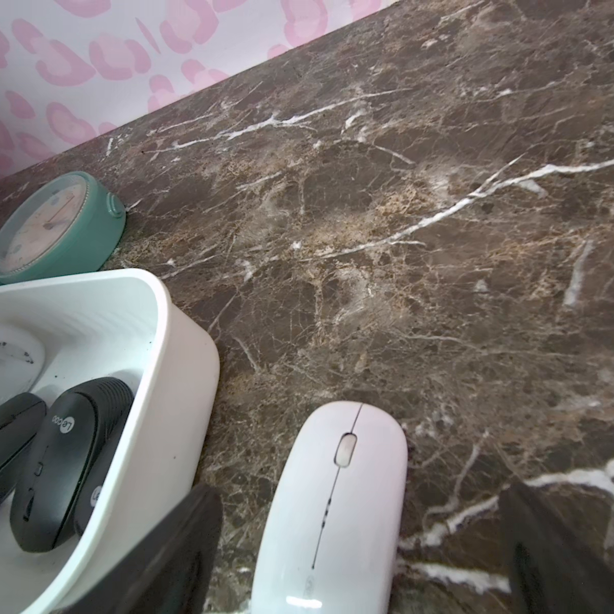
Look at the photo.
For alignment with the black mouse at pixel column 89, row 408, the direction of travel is left.
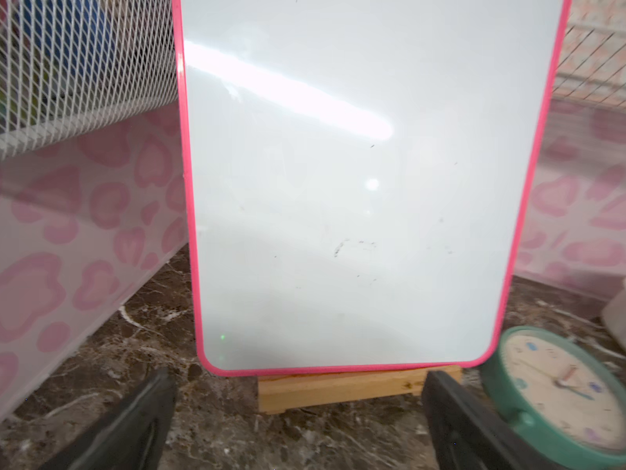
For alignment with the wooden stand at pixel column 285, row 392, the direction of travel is left.
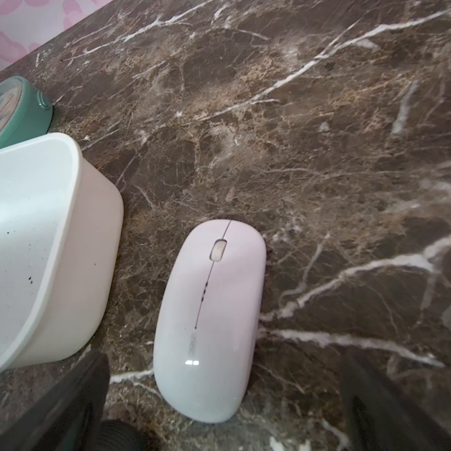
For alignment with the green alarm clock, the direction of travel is left.
